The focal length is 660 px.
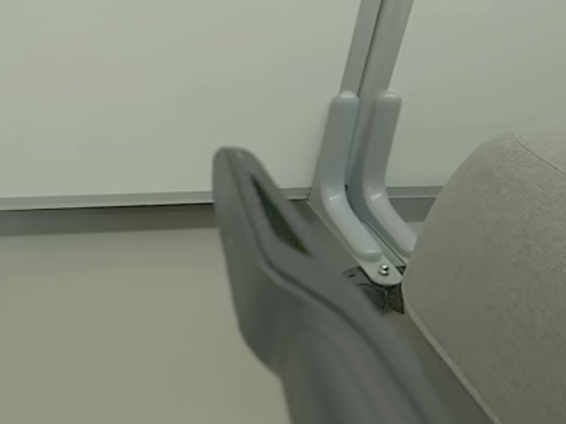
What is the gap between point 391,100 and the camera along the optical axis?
3.270 feet

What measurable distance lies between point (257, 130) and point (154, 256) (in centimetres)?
22.8

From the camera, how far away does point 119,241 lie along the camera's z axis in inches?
37.58

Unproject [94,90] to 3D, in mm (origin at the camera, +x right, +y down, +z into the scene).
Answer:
(-232, -154, 815)

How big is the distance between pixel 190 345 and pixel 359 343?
0.76 meters

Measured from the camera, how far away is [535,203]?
2.131ft

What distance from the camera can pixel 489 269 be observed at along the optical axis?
676 millimetres

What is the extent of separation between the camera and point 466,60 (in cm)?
102.1

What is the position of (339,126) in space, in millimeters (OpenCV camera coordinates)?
(76, -121, 985)

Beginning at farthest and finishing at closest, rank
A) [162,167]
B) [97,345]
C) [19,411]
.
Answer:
[162,167] > [97,345] > [19,411]

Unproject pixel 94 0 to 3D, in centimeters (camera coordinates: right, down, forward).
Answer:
(-21.5, -25.4, 75.3)

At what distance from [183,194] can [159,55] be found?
22.0 cm

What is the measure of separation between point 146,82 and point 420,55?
15.18 inches

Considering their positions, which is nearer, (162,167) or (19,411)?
(19,411)

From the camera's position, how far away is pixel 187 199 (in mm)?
965

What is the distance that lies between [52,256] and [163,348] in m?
0.21

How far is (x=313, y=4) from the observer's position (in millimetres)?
882

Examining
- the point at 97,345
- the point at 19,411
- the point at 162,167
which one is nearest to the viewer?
the point at 19,411

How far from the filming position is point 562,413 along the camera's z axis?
2.003 feet

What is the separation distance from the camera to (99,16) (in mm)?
767

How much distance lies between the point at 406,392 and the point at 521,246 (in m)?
0.60
